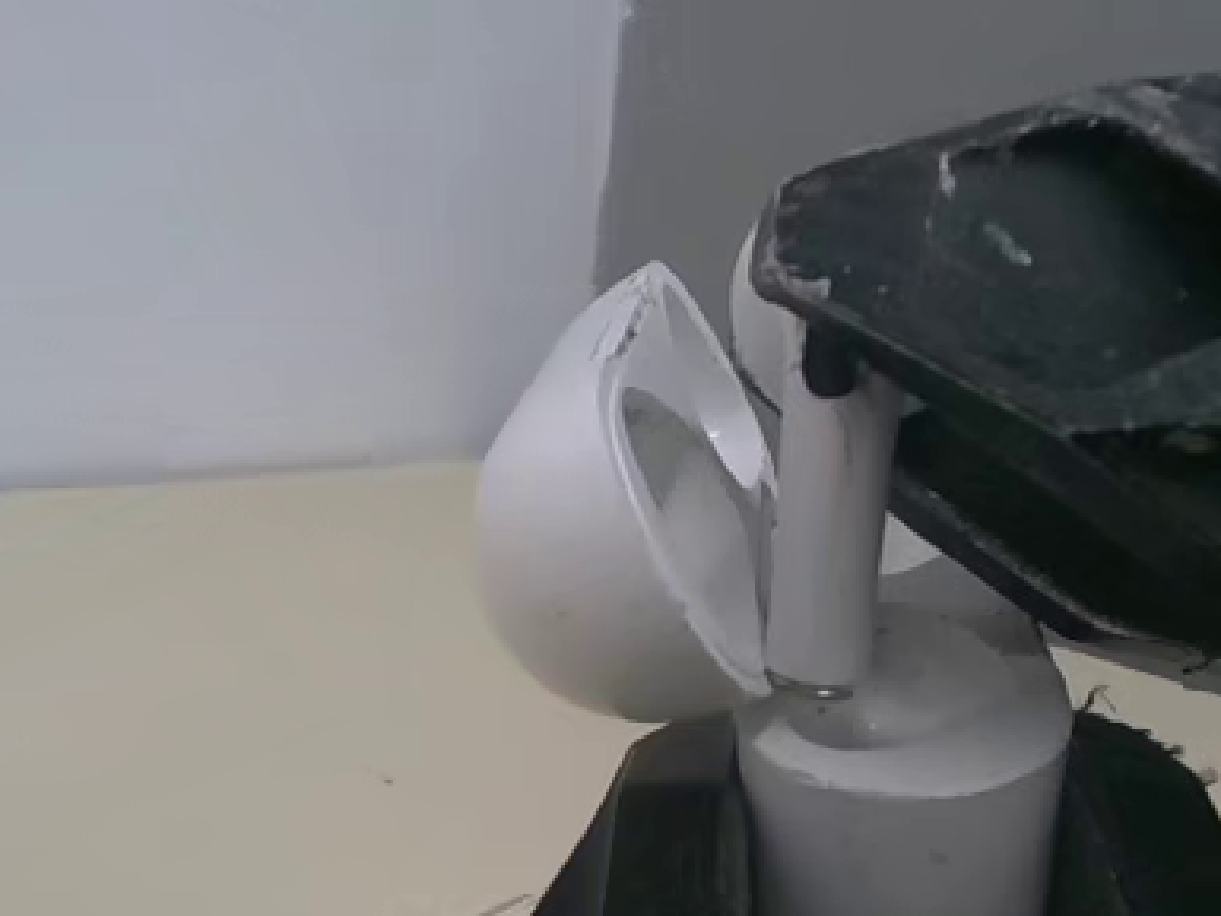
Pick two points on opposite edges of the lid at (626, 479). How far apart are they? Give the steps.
Physical size ~ 3.0 cm
Edge pixels: (626, 277), (626, 717)
Apparent size = 717 - 277 = 440 px
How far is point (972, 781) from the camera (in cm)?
7.1
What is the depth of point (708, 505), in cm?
8.2
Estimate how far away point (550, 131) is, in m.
0.710
